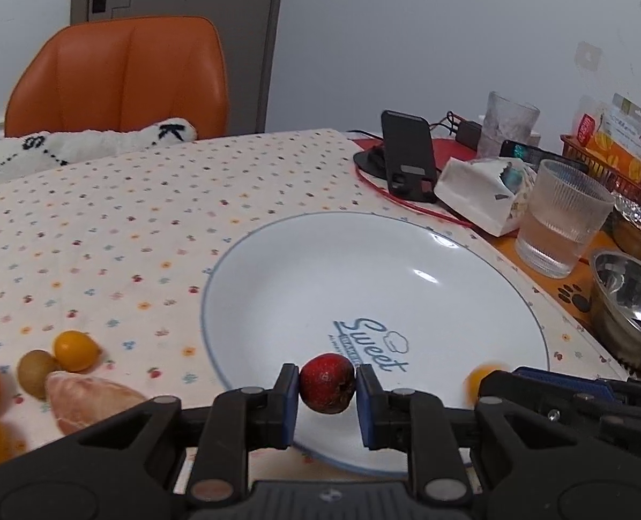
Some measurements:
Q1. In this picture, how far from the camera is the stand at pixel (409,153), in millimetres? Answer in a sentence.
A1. In this image, the depth of the stand at pixel (409,153) is roughly 444 millimetres.

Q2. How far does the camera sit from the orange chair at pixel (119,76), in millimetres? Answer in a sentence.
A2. The range from the camera to the orange chair at pixel (119,76) is 661 millimetres.

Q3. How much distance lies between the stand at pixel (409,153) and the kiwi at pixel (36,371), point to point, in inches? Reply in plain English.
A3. Straight-line distance, the stand at pixel (409,153) to the kiwi at pixel (36,371): 16.4 inches.

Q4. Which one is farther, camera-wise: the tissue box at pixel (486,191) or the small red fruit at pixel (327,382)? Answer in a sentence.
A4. Seen from the camera, of the tissue box at pixel (486,191) and the small red fruit at pixel (327,382) the further one is the tissue box.

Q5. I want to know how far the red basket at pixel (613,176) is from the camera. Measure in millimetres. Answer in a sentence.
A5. Measured from the camera, the red basket at pixel (613,176) is 527 millimetres away.

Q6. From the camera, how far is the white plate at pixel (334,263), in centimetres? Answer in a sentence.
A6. The z-distance from the camera to the white plate at pixel (334,263) is 28.9 centimetres.

